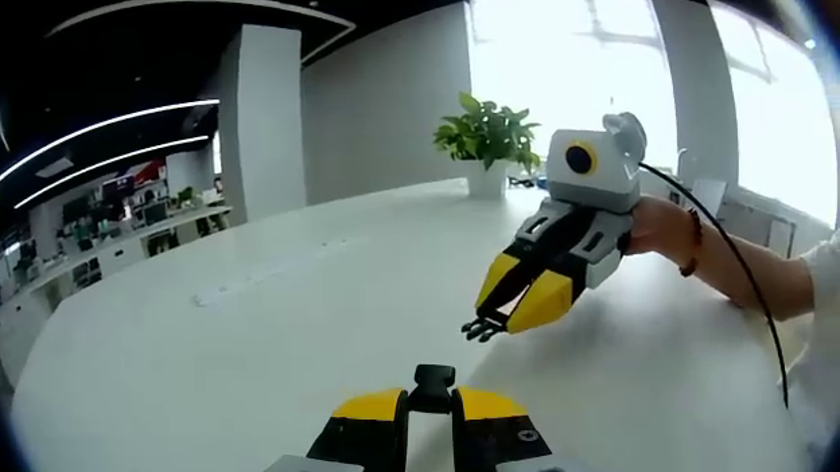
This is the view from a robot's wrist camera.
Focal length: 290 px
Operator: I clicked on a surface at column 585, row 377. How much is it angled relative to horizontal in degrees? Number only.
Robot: 0
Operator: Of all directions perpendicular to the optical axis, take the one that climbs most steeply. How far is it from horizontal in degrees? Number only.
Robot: 75
